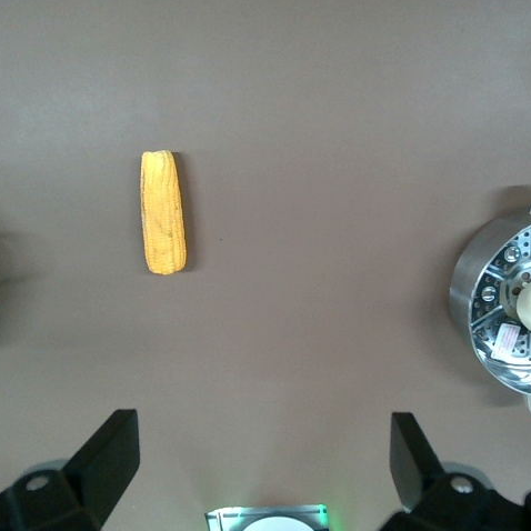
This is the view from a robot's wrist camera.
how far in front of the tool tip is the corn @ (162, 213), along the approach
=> Looks like 384 millimetres.
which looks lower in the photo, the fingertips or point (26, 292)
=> The fingertips are lower in the photo.
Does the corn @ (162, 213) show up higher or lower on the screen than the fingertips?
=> In the picture, the corn @ (162, 213) appears higher than the fingertips.
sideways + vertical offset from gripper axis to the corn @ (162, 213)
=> Aligning the claw with the corn @ (162, 213) in the tool frame takes 153 millimetres to the left and 81 millimetres up.
